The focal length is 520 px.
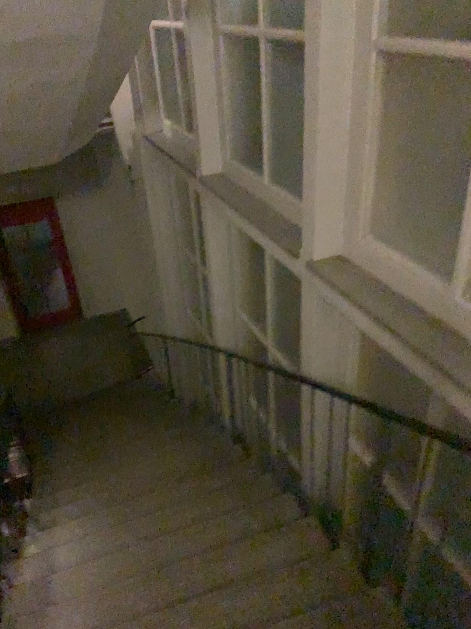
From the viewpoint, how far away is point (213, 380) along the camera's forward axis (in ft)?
15.6

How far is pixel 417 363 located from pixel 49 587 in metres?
2.08

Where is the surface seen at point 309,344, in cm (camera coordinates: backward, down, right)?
(-301, 21, 43)

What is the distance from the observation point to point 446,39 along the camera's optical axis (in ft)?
5.72

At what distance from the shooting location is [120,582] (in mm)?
2523

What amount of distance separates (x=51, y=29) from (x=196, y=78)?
1209mm

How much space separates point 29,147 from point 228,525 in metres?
3.56

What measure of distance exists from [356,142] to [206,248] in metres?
2.23

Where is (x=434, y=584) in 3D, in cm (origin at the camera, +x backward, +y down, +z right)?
(-231, 123, 89)

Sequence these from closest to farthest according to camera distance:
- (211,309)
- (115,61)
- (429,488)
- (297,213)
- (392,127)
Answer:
(392,127) → (429,488) → (297,213) → (115,61) → (211,309)

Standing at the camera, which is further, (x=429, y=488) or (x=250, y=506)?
(x=250, y=506)

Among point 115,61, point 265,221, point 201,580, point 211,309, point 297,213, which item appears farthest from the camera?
point 211,309

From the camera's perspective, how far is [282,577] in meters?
2.34

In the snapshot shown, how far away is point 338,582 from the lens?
2.22 metres

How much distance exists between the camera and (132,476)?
13.0ft

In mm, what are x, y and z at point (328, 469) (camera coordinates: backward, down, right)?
(-3262, 1011, 591)

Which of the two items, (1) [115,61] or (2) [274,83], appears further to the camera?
(1) [115,61]

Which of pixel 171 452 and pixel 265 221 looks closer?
pixel 265 221

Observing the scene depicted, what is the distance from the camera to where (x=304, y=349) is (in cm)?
304

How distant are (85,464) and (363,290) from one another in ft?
10.3

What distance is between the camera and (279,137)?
2.96 metres

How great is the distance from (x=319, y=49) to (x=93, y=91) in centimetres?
221

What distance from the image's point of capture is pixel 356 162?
2355 millimetres
